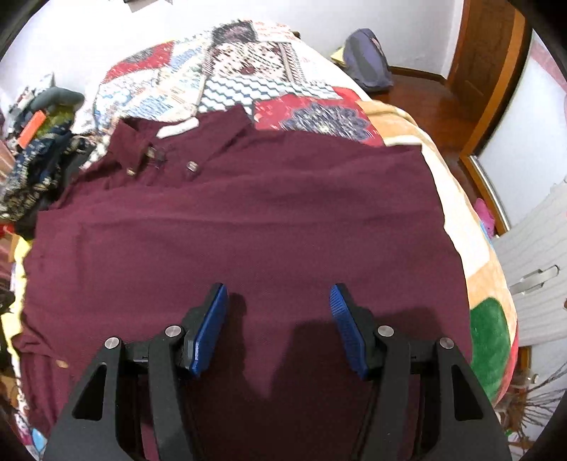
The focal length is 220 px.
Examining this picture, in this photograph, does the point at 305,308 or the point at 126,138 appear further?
the point at 126,138

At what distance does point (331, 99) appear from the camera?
28.8 cm

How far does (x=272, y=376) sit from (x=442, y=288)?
0.12 m

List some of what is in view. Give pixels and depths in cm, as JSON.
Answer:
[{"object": "patchwork quilt", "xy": [248, 67], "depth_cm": 40.1}, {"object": "button-up shirt", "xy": [248, 231], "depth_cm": 15.2}, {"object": "grey bag", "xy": [369, 60], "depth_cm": 92.5}]

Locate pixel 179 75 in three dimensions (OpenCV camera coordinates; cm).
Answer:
(-24.7, -40.4, 40.7)

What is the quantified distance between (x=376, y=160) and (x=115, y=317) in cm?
24.3

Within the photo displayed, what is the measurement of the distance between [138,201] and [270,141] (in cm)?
15.9

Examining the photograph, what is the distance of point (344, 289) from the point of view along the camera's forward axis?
0.337 feet

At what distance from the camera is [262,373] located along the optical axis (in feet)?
0.34

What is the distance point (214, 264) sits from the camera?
14.1 cm

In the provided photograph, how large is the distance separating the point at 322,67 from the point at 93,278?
1.838 ft

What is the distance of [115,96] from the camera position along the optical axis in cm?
41.1

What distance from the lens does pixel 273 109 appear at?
11.36 inches

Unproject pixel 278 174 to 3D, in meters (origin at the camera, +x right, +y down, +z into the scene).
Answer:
(0.001, -0.048, 0.170)

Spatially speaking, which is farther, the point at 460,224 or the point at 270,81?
the point at 270,81

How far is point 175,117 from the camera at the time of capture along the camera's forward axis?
0.945 ft

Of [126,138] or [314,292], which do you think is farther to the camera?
[126,138]

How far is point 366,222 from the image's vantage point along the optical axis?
14.6cm
